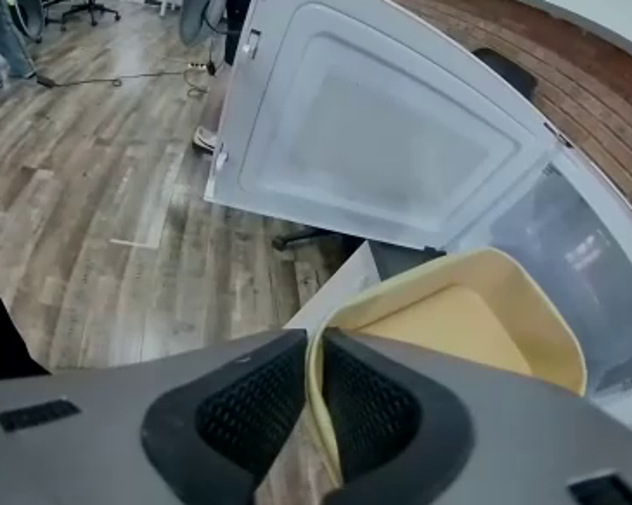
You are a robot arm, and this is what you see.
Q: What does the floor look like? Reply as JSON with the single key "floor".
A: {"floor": "wood-look planks in greyish brown tones"}
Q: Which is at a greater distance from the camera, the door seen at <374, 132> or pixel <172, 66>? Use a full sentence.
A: Of the door seen at <374, 132> and pixel <172, 66>, the camera is farther from pixel <172, 66>.
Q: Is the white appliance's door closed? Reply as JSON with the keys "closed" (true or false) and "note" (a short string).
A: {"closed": false, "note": "The white door is swung wide open."}
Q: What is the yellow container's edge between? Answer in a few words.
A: The gripper's two black fingers
